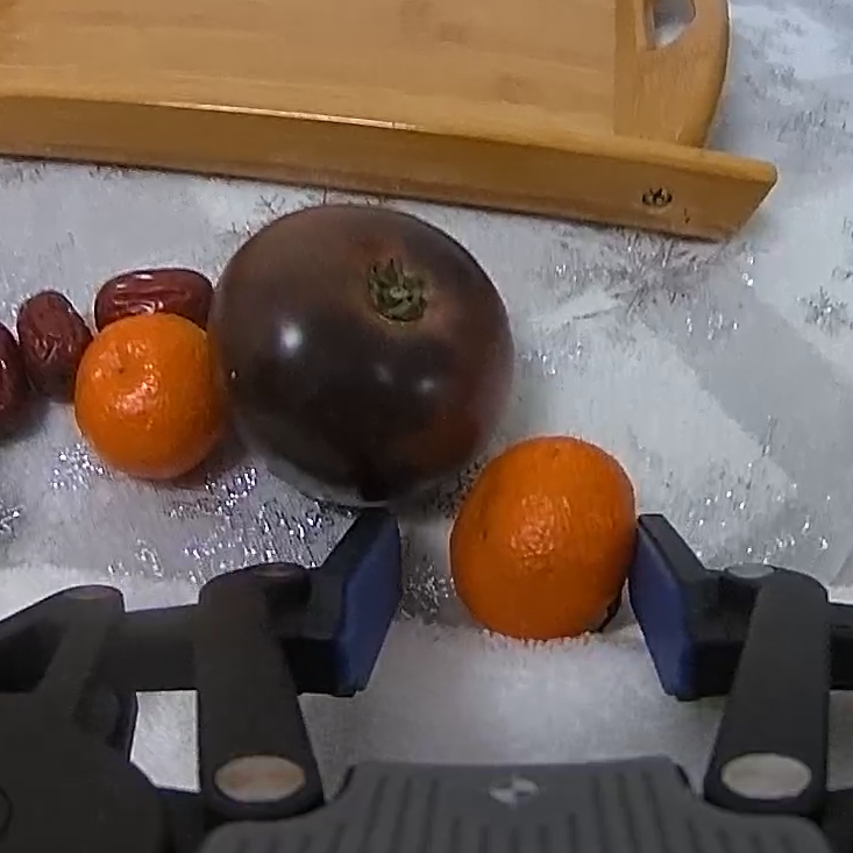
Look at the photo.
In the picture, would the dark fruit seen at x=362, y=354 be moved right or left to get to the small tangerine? right
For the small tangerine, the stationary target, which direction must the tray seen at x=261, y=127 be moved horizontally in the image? right
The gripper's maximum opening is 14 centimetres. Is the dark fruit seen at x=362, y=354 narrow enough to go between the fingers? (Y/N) Y
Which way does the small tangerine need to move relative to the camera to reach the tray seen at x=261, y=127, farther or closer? farther
